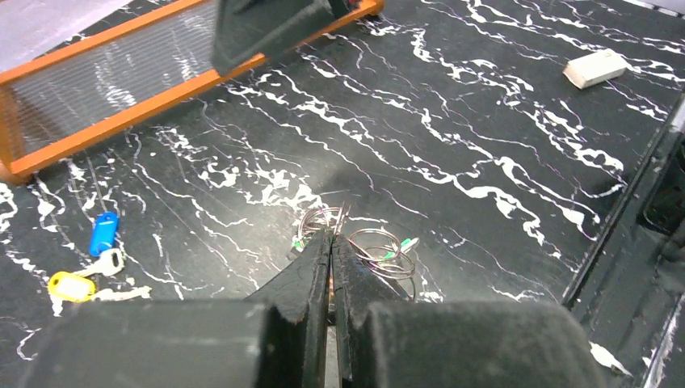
Taking the point at [460, 149] as the reference, the point at [334, 57] is farther away by 8.1 cm.
Taking the point at [578, 139] as the reference, the point at [550, 52] is farther away by 6.4 cm.
The distance from the camera to the point at [111, 220] is 35.5 cm.
The point at [528, 85] sits 40.7 cm from the camera.
The point at [49, 156] lies at roughly 37.5 cm from the camera.
The point at [334, 57] and the point at [578, 139] are 29.8 cm apart.
